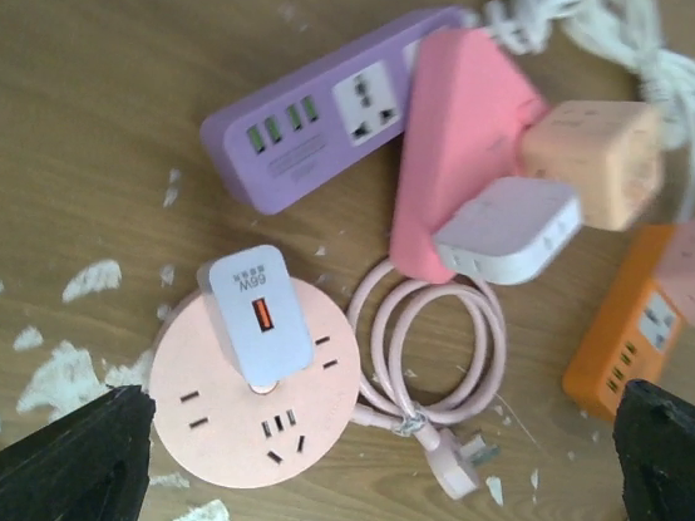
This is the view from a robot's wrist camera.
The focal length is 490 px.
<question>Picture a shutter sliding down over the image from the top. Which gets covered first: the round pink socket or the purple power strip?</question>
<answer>the purple power strip</answer>
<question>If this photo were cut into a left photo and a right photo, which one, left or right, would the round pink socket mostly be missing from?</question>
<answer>right</answer>
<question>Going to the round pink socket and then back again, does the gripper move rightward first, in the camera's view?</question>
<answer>no</answer>
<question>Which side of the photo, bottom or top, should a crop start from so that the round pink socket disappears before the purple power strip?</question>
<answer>bottom</answer>
